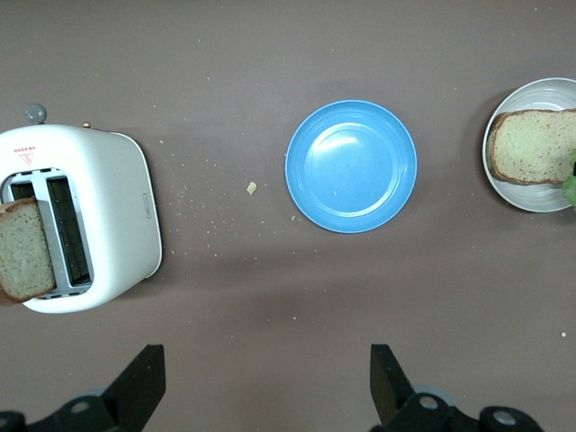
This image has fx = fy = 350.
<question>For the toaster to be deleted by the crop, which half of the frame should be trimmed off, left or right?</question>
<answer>left</answer>
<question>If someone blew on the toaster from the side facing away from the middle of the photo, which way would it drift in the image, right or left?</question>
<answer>right</answer>
